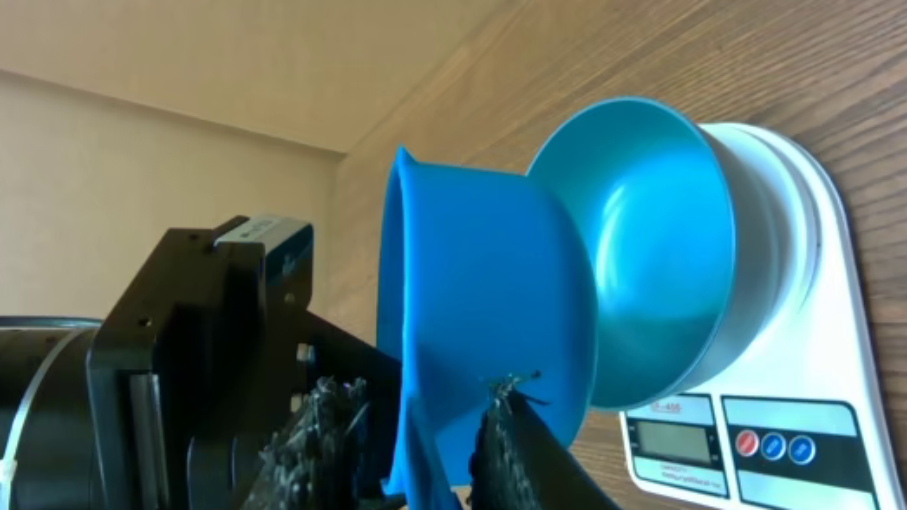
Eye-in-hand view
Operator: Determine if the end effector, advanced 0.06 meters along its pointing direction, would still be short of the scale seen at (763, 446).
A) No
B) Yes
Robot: B
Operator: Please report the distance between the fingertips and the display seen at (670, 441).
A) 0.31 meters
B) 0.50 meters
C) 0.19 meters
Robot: A
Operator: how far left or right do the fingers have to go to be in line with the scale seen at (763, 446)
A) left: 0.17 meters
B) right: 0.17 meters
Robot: B
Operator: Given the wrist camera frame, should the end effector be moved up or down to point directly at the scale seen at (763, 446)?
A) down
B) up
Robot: A
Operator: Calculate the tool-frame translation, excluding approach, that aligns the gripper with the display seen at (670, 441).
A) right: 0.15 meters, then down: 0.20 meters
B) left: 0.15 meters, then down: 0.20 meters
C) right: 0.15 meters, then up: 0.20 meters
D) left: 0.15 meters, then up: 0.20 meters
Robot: A
